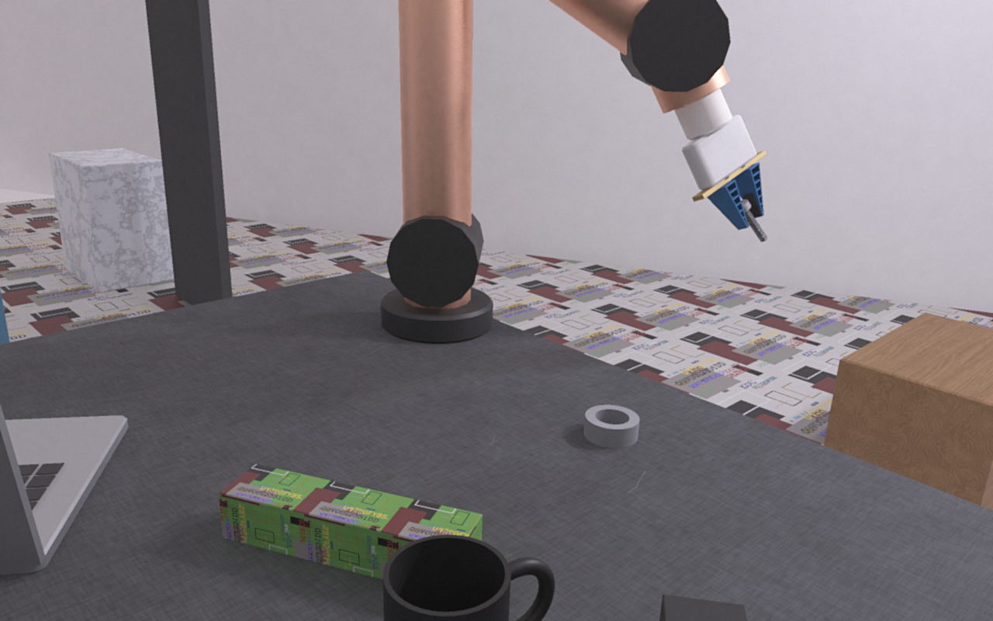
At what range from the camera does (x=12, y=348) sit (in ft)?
2.933

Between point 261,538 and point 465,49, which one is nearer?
point 261,538

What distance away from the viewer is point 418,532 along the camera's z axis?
52.4 centimetres

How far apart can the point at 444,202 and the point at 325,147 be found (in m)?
3.155

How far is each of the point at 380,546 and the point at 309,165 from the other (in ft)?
11.975

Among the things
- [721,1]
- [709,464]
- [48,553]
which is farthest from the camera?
[721,1]

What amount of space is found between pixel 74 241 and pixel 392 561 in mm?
3103

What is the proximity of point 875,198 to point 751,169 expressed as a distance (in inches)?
98.14

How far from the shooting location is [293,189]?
403.9cm

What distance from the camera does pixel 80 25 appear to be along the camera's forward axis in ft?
13.783

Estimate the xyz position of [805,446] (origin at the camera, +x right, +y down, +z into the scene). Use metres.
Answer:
(0.286, 0.126, 0.735)

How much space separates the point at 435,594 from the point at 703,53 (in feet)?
2.125

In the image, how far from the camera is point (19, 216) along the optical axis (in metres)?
4.084

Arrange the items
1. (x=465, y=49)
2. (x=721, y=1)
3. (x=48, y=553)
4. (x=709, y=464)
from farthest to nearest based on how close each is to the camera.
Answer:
(x=721, y=1) → (x=465, y=49) → (x=709, y=464) → (x=48, y=553)

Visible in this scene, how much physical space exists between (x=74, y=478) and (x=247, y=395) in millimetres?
201

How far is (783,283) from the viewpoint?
3.333m

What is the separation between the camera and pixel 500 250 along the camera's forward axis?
3739 millimetres

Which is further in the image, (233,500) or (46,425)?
(46,425)

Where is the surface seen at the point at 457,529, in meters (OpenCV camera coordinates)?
(-0.026, 0.146, 0.529)

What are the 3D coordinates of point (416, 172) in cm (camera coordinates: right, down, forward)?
(-9.2, -15.9, 91.5)

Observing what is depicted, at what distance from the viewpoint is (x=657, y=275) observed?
3.430 meters

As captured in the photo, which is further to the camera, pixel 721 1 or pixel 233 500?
pixel 721 1

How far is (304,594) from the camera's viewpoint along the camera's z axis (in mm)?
520
